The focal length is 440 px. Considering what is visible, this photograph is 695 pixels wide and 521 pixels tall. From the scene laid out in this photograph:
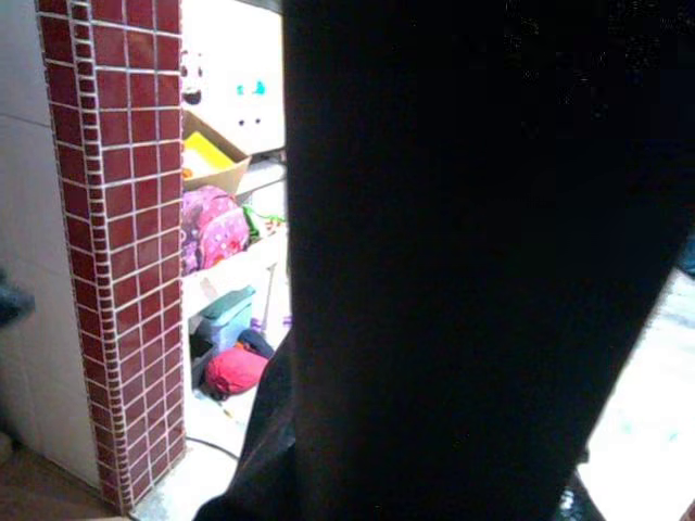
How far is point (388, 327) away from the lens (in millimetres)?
62

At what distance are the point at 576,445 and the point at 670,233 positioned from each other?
1.33 inches

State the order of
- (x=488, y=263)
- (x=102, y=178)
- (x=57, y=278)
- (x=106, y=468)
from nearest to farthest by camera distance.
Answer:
1. (x=488, y=263)
2. (x=102, y=178)
3. (x=57, y=278)
4. (x=106, y=468)

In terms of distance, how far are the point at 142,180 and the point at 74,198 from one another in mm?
91

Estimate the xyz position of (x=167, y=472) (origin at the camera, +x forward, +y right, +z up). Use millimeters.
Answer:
(913, -385, -459)

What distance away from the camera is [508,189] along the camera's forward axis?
5.4 centimetres

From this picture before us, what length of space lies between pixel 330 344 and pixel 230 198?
101.6 centimetres

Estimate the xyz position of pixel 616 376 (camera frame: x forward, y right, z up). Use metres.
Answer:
(0.060, 0.037, -0.017)

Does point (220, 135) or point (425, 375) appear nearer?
point (425, 375)

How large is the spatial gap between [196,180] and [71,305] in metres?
0.408

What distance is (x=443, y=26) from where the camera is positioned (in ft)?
0.158

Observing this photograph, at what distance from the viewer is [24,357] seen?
0.795 meters

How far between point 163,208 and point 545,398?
71.1 cm

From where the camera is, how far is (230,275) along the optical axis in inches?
39.47

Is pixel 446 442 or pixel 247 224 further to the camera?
pixel 247 224

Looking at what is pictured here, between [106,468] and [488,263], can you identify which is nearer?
[488,263]

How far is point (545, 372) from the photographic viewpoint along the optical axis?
6.1 cm

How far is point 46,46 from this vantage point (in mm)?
507

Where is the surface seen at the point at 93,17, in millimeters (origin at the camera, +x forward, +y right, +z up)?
(495, -292, 268)

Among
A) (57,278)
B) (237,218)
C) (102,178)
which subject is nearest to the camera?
(102,178)

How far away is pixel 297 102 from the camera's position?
0.177 ft

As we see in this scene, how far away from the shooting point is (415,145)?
0.053 m
